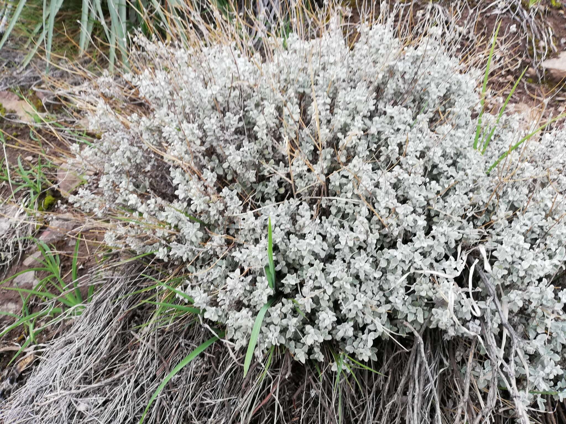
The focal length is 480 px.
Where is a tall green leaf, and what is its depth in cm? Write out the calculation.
Pixel: (485, 87)
Endpoints: (474, 148), (500, 21)
Size in pixels = √((500 − 474)² + (148 − 21)²) = 130 px
Actual size ≈ 15.8 cm
Depth = focal length × actual size ÷ size in pixels = 480 × 15.8 ÷ 130 = 58.3 cm
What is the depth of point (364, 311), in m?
0.474
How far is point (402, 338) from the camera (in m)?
0.499
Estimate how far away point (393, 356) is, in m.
0.497
